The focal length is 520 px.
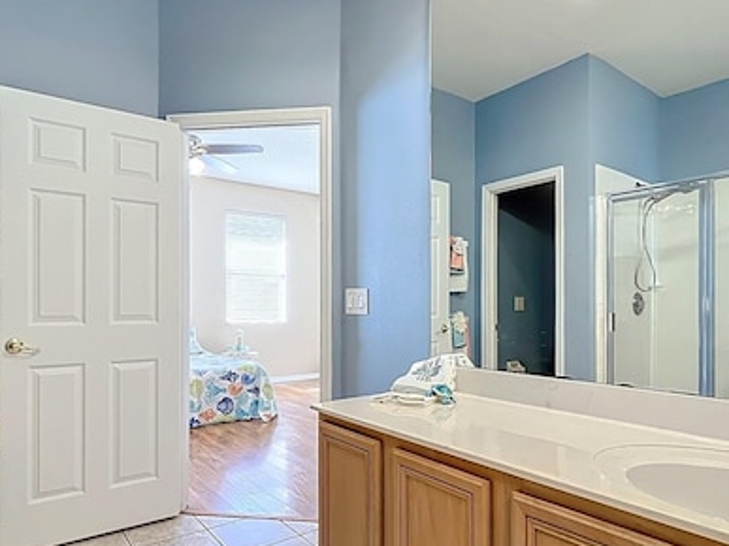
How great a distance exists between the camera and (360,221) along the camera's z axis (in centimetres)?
245

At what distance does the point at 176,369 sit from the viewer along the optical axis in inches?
104

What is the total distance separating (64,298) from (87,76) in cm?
109

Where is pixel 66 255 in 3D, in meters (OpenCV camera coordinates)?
(-1.33, -0.07, 2.35)

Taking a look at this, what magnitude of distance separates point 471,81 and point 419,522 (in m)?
1.48

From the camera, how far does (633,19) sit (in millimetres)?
1475

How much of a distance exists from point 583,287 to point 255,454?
112 inches

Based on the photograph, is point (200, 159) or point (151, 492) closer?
point (151, 492)

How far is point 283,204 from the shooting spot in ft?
23.5

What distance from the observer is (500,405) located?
1.65 m

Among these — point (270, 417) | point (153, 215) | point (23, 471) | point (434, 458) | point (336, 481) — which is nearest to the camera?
point (434, 458)

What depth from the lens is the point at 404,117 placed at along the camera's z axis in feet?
7.29

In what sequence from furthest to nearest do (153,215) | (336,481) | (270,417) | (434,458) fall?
1. (270,417)
2. (153,215)
3. (336,481)
4. (434,458)

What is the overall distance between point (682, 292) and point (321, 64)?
6.49 feet

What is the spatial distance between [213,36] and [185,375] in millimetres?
1743

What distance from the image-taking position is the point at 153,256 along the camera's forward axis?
2589 millimetres

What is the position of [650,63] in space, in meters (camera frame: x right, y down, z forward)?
(0.76, -0.55, 1.44)

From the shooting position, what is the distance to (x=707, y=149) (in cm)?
131

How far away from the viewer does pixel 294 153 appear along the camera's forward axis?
556cm

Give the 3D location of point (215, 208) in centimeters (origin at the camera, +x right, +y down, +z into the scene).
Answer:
(-184, -78, 657)

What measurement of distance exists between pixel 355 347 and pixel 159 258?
42.0 inches

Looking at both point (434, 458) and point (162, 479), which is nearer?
point (434, 458)

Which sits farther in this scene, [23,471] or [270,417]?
[270,417]
